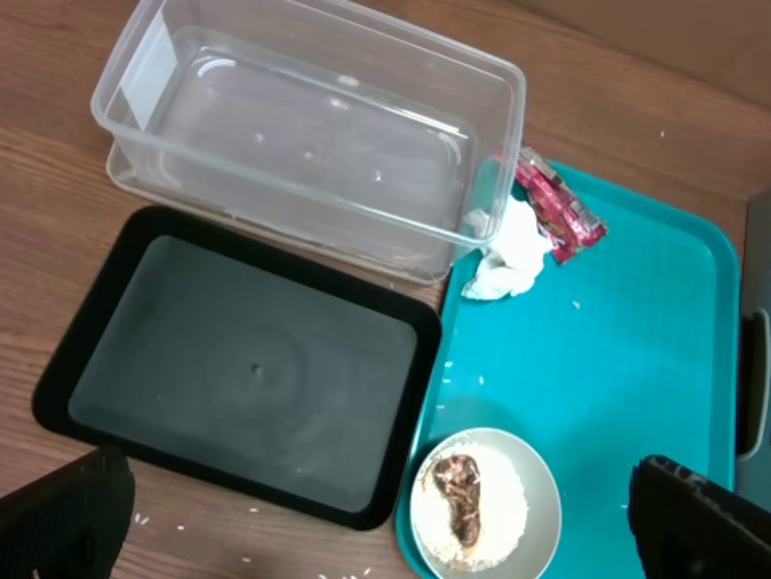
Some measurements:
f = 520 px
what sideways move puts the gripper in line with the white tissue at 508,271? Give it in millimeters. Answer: 113 mm to the right
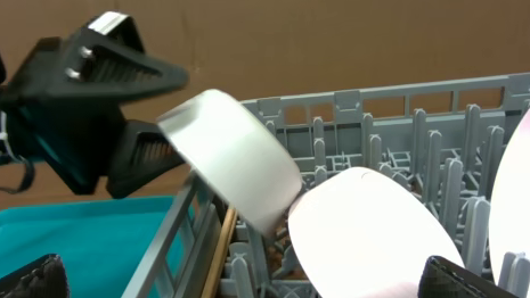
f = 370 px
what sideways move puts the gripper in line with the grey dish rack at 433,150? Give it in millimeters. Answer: 190 mm to the right
